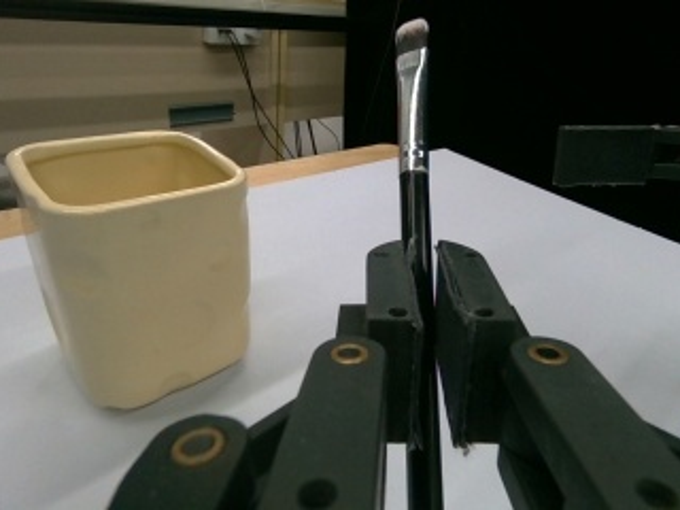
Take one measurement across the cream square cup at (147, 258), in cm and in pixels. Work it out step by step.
Real size ≈ 12.8 cm
Opposite edges: (117, 135), (180, 387)
Size in the image = √((180 − 117)² + (387 − 135)²) = 260 px
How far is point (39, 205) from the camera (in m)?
0.164
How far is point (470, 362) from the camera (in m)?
0.079
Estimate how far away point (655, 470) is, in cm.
4.9
